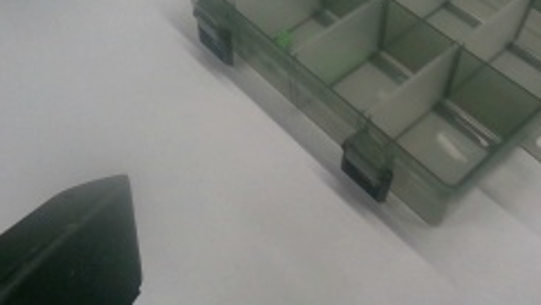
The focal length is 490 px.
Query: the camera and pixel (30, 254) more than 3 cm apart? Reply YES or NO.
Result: YES
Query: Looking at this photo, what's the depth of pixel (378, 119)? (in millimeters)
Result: 213 mm
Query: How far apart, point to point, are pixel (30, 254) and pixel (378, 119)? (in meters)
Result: 0.17 m
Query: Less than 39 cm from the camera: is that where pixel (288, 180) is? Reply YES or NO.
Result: YES
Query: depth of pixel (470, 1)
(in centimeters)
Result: 29 cm
